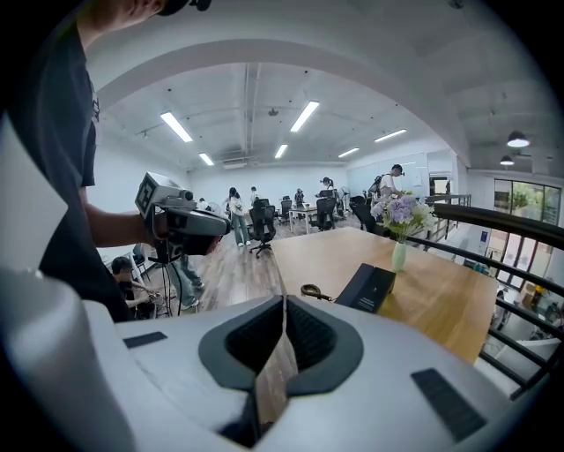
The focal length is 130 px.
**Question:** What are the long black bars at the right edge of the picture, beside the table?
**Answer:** They are part of a railing.

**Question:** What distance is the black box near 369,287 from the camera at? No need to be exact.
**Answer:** around 33 cm

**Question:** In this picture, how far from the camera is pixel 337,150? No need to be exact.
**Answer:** around 512 cm

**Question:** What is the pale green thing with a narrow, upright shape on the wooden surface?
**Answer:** It is a vase holding flowers.

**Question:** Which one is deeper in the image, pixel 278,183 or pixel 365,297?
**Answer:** pixel 278,183

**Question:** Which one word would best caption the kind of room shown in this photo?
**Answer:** Office

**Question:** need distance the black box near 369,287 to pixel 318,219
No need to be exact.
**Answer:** around 268 cm

